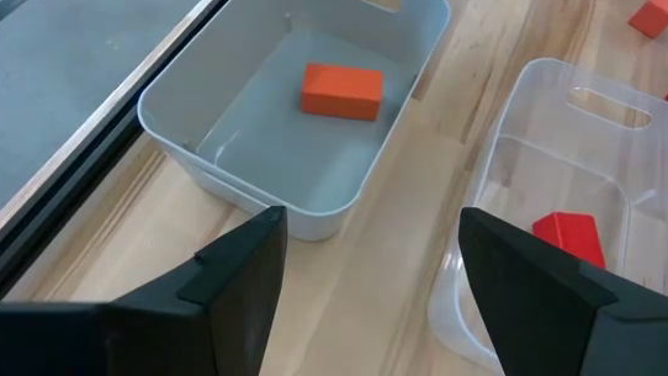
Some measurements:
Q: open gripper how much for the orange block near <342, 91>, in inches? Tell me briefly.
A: The width of the orange block near <342, 91> is 1.6 inches.
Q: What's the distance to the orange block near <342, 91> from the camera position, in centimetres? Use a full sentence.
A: Seen from the camera, the orange block near <342, 91> lies at a depth of 30.4 centimetres.
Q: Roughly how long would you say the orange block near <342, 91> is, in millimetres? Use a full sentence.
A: Tip to tip, the orange block near <342, 91> measures about 61 millimetres.
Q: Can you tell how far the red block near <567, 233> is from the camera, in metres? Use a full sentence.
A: Along the camera's viewing axis, the red block near <567, 233> is 0.265 metres out.
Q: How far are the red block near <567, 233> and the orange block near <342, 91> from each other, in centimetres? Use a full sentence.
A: The orange block near <342, 91> lies at a distance from the red block near <567, 233> of about 18.6 centimetres.
